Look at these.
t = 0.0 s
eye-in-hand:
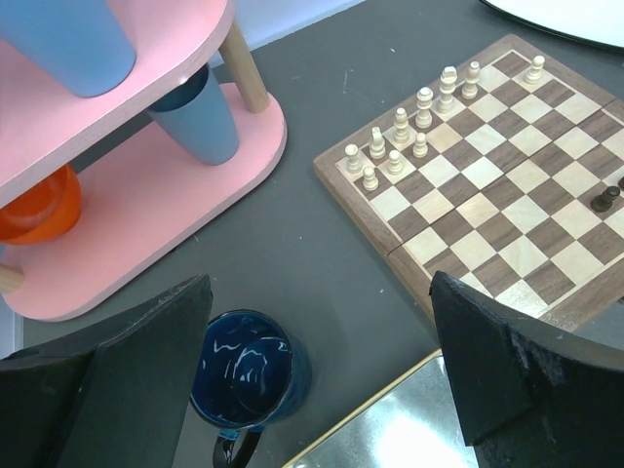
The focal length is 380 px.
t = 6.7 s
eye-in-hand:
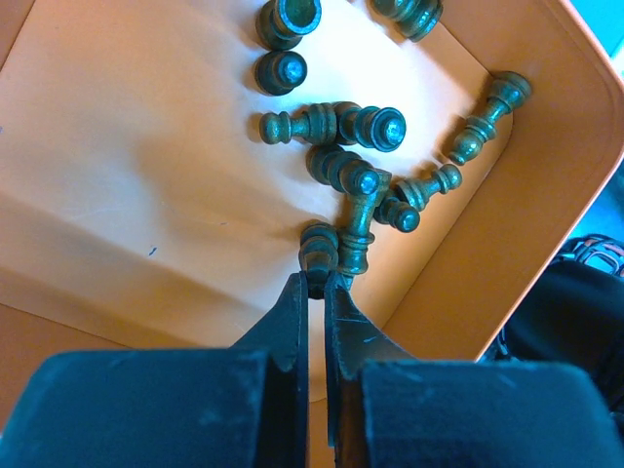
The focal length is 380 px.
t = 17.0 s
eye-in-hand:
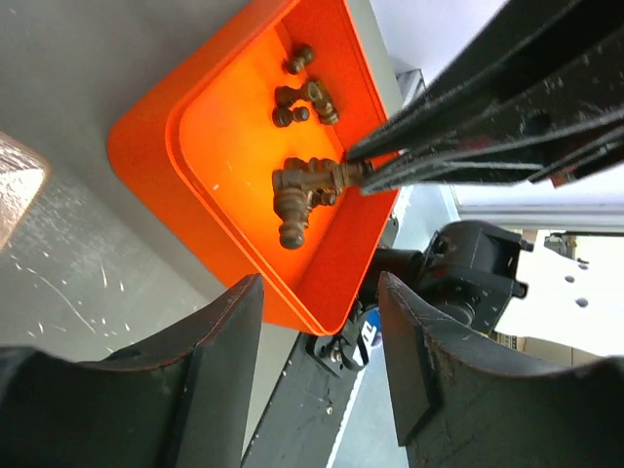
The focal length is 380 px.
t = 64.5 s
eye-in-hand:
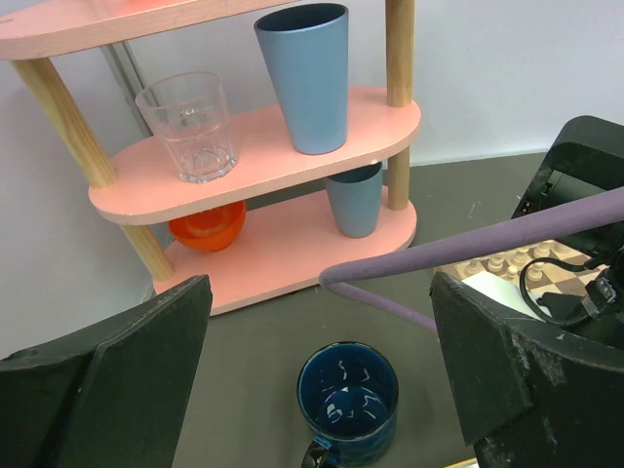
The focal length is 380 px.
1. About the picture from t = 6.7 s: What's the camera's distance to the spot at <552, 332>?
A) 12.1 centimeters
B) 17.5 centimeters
B)
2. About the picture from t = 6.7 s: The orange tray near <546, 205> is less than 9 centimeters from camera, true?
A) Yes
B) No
B)
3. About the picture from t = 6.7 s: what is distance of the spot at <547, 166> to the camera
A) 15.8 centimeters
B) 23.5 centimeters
A)
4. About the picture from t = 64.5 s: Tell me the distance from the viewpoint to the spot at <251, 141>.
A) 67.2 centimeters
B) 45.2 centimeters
B)
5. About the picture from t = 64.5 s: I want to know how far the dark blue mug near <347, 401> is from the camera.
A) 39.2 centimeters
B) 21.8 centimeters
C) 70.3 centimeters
A)
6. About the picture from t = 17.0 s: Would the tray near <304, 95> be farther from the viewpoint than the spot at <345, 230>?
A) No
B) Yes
A)
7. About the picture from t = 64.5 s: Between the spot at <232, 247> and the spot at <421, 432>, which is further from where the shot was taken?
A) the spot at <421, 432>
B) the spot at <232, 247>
B)
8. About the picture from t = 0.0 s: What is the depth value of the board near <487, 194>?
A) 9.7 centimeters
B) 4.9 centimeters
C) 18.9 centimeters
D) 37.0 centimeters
D)
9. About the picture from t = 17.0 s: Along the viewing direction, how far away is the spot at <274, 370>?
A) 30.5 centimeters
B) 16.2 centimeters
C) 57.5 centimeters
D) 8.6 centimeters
A)
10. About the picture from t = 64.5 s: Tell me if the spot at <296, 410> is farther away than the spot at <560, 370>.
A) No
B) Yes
B)
